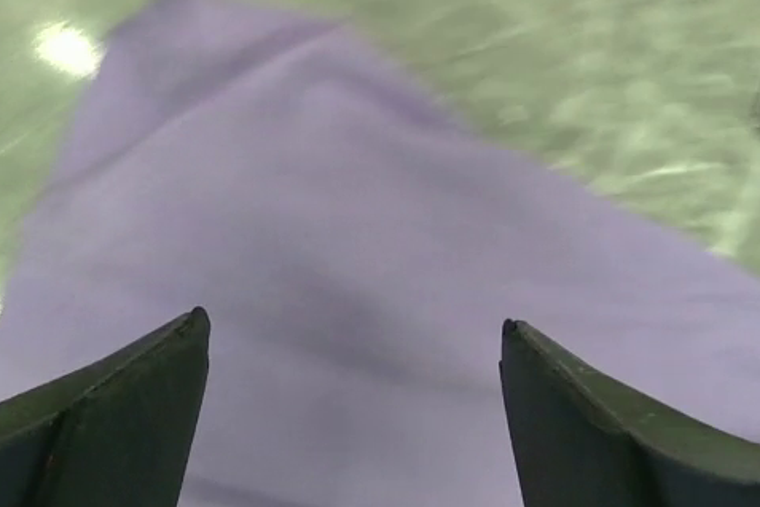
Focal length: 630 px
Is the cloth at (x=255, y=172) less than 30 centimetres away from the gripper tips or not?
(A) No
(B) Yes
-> (B)
